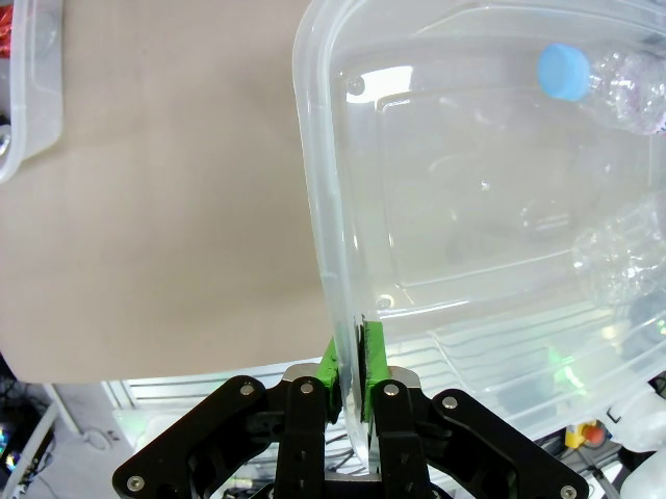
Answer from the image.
The distance between the lens and the surface at 496,240 is 0.31 meters.
As the crow flies, the surface at 420,203 to the surface at 93,184 is 0.30 meters.
Going straight from the surface at 288,89 to the surface at 496,240 covers 0.22 meters.
From the lens, the surface at 160,412 is about 0.59 meters away.
The distance from the camera to the surface at 93,184 comes out to 0.31 meters.
From where the picture was taken, the surface at 369,190 is about 0.28 meters away.
Relative to the camera, the surface at 269,352 sits at a depth of 0.39 meters.
